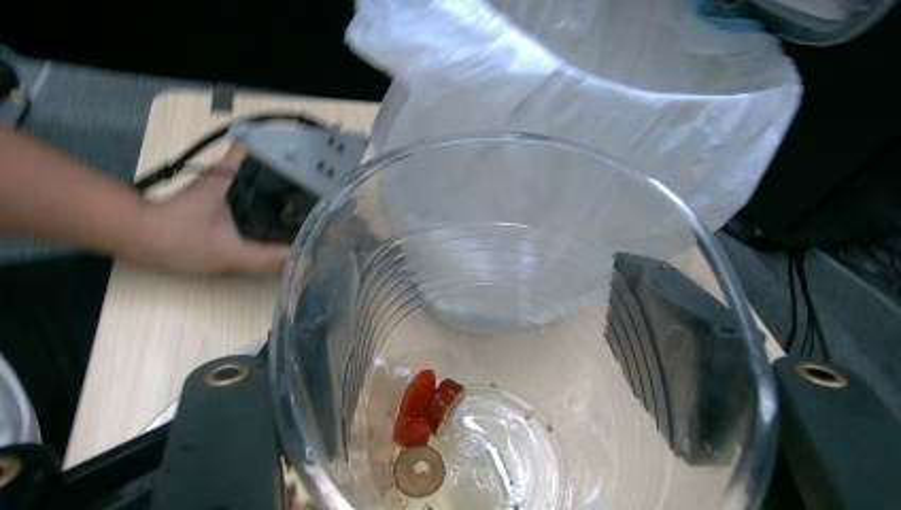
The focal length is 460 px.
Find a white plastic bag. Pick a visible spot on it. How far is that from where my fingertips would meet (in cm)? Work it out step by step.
Where the fingertips would meet: at (486, 281), depth: about 11.2 cm
White plastic bag: at (534, 66), depth: about 21.1 cm
Ahead = object depth - fingertip depth = 21.1 - 11.2 = 9.9 cm
Right of the fingertips: about 3.0 cm
Down from the fingertips: about -9.3 cm
Total distance = sqrt(ahead^2 + right^2 + down^2) = sqrt(9.9^2 + 3.0^2 + (-9.3)^2) = 13.9 cm
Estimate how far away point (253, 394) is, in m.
0.07
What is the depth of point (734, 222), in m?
1.65
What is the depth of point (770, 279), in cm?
153.8
